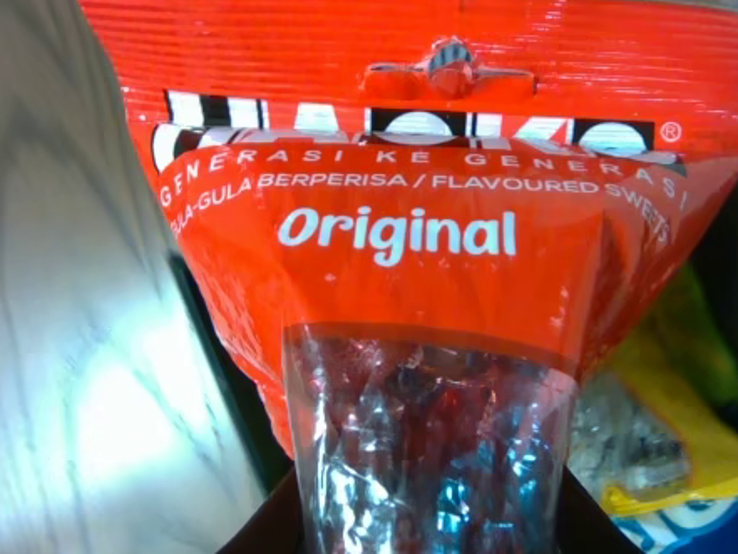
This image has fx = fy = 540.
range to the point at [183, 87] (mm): 87
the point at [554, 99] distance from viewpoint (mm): 79
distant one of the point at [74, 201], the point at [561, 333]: point at [74, 201]
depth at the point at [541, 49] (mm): 77
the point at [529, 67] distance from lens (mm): 78
